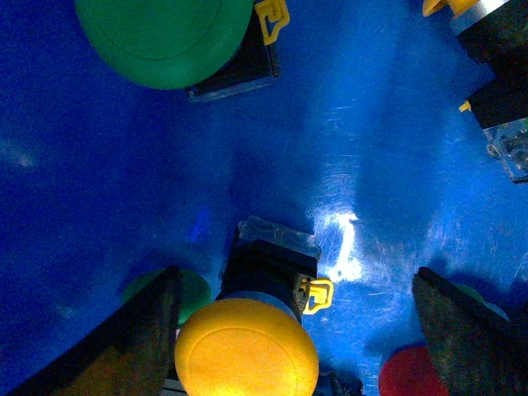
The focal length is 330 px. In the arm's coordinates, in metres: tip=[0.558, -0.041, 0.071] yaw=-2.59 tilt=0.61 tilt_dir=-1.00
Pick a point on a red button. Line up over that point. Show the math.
Red button: at (408, 375)
Going straight down, the gripper lands at: (289, 266)
Offset right in the picture ≈ 0.056 m
Offset up in the picture ≈ -0.050 m
Picture right, in the arm's axes = (cos(yaw), sin(yaw)) = (cos(-2.59), sin(-2.59)) = (-0.852, -0.524)
Picture up, in the arm's axes = (-sin(yaw), cos(yaw)) = (0.524, -0.852)
Move = offset right × picture right + offset up × picture up = 0.056 × (-0.852, -0.524) + (-0.050) × (0.524, -0.852) = (-0.074, 0.013) m
New position = tip + move = (0.558, -0.041) + (-0.074, 0.013) = (0.484, -0.028) m
Distance to move = √((-0.074)² + 0.013²) = 0.075 m
Already lined up (within 0.02 m)? 0.075 ≥ 0.02, so no
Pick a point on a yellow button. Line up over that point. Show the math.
Yellow button: at (247, 350)
Going straight down, the gripper lands at: (289, 266)
Offset right in the picture ≈ -0.013 m
Offset up in the picture ≈ -0.015 m
Picture right, in the arm's axes = (cos(yaw), sin(yaw)) = (cos(-2.59), sin(-2.59)) = (-0.852, -0.524)
Picture up, in the arm's axes = (-sin(yaw), cos(yaw)) = (0.524, -0.852)
Move = offset right × picture right + offset up × picture up = -0.013 × (-0.852, -0.524) + (-0.015) × (0.524, -0.852) = (0.003, 0.020) m
New position = tip + move = (0.558, -0.041) + (0.003, 0.020) = (0.561, -0.021) m
Distance to move = √(0.003² + 0.020²) = 0.02022 m
Already lined up (within 0.02 m)? 0.02022 ≥ 0.02, so no
